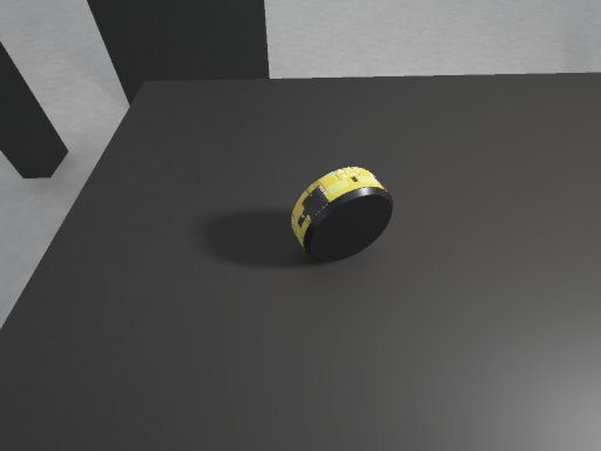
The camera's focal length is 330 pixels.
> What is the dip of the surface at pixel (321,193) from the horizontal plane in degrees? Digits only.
32
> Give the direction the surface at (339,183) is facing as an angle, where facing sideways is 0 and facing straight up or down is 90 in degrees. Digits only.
80
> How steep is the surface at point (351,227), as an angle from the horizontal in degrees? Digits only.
90
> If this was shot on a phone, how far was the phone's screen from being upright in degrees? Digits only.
48
